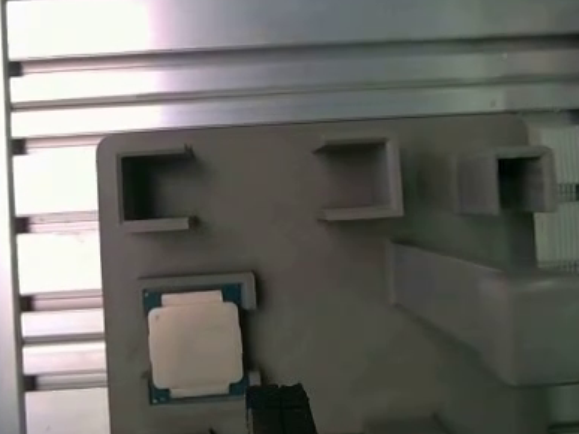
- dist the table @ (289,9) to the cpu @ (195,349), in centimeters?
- It comes to 17.6 centimeters.
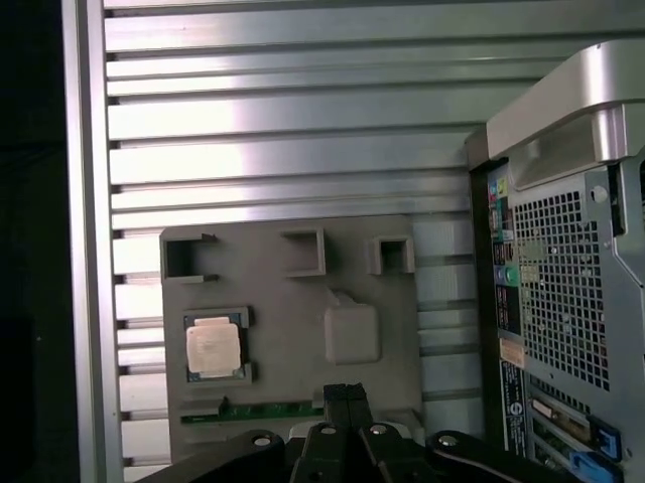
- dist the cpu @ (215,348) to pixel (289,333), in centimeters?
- It comes to 6.3 centimeters.
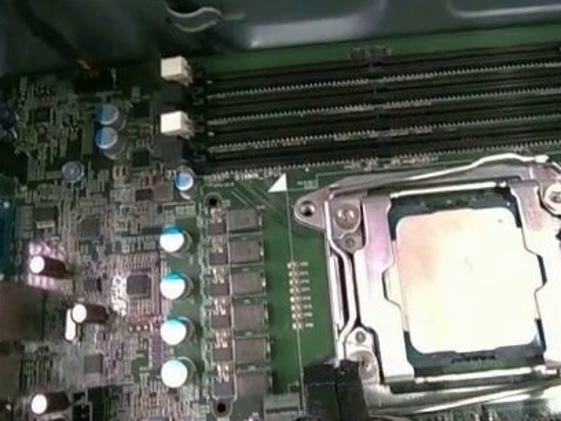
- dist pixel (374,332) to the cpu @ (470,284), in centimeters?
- It comes to 3.3 centimeters.
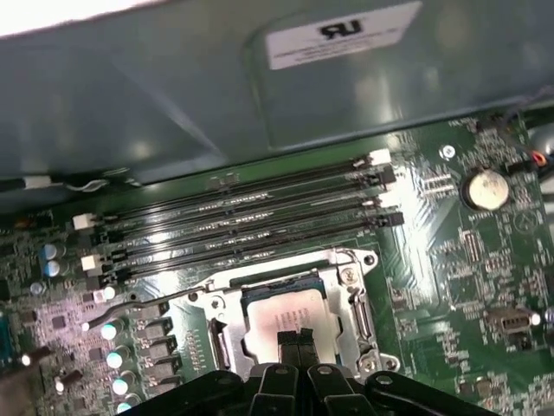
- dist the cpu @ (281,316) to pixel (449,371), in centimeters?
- It comes to 9.3 centimeters.
